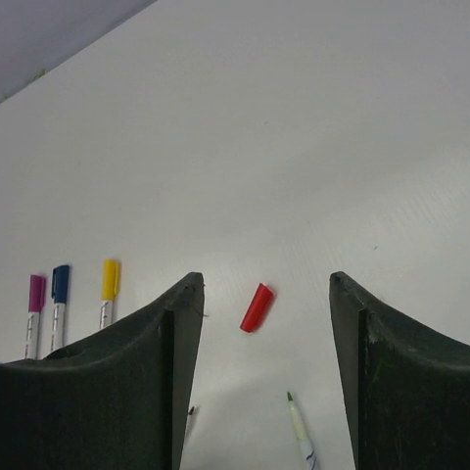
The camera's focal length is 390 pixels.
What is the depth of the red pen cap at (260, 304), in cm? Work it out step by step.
Physical size: about 4.2 cm
Edge pixels: (247, 332), (269, 286)
Size in pixels = sqrt((269 - 247)^2 + (332 - 286)^2) = 51 px
Distance = focal length * physical size / size in pixels = 390 * 4.2 / 51 = 32.1 cm
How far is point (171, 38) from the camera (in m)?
0.456
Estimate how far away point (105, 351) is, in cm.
7.6
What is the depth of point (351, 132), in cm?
34.2
